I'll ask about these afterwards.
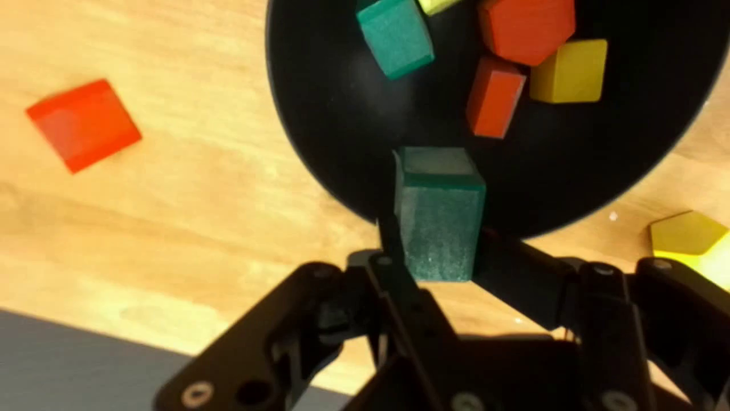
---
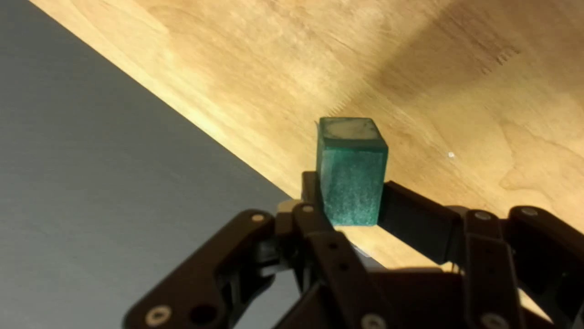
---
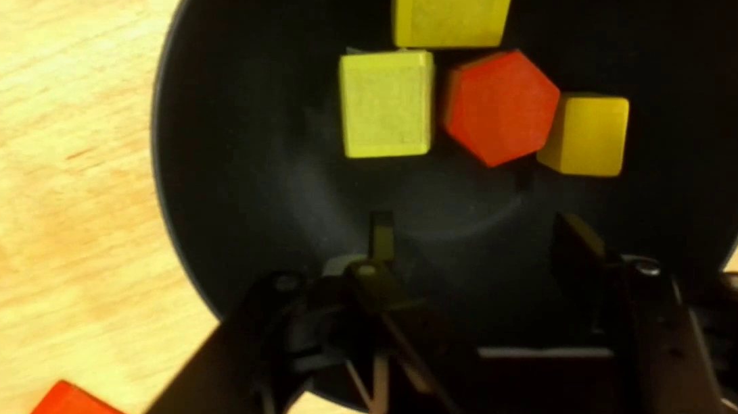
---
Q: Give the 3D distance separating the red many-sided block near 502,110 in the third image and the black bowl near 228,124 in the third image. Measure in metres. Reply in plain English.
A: A straight line from the red many-sided block near 502,110 in the third image to the black bowl near 228,124 in the third image would be 0.092m long.
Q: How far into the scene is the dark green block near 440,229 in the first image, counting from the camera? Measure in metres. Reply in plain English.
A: The camera is separated from the dark green block near 440,229 in the first image by 0.151m.
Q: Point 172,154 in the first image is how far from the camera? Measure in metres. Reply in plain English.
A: The z-distance from the camera to point 172,154 in the first image is 0.269m.
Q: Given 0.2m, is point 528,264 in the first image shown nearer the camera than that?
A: yes
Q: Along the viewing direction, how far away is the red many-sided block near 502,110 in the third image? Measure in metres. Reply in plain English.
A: Looking through the camera, the red many-sided block near 502,110 in the third image is about 0.167m away.
